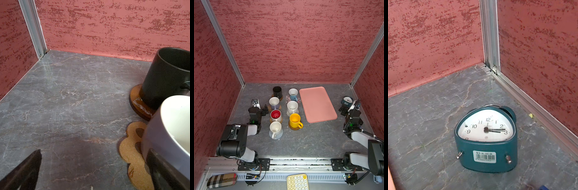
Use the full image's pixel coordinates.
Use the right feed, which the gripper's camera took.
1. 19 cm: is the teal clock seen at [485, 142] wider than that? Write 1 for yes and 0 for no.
0
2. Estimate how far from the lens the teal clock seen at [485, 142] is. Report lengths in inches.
Its depth is about 9.2 in.
